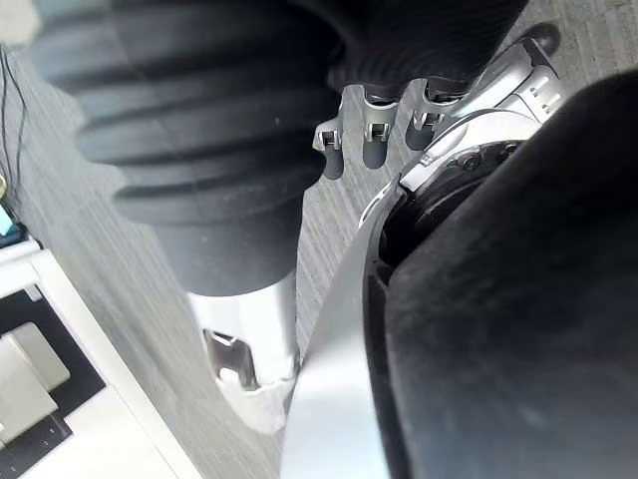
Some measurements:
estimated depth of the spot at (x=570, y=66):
19 inches
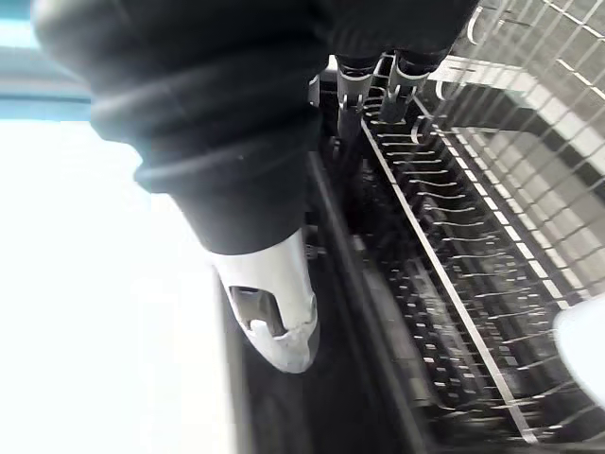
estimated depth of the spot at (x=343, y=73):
6 inches
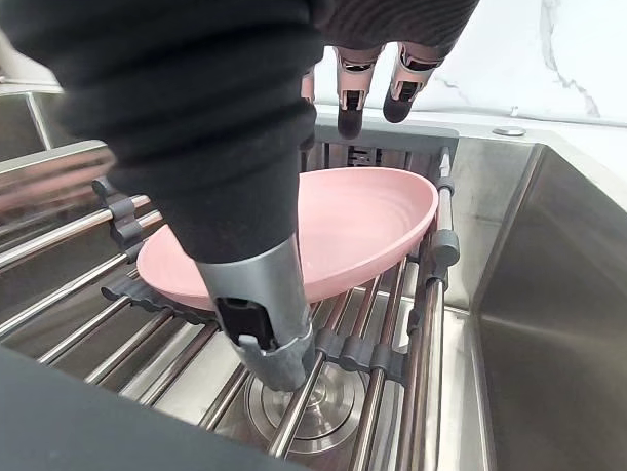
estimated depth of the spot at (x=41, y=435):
3 inches
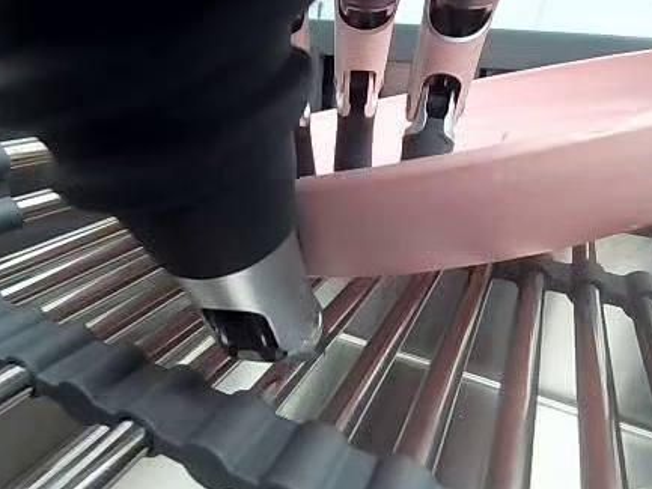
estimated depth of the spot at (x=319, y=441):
3 inches
